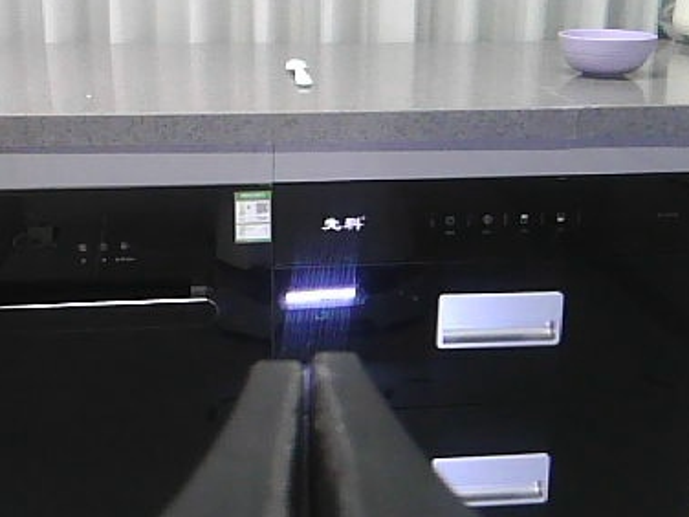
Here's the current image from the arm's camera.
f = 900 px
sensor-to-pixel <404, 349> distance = 1.19 m
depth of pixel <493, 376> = 1.23 m
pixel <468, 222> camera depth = 1.14 m
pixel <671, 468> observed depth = 1.32 m
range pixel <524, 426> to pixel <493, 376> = 0.09 m
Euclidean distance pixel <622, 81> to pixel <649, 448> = 0.50 m
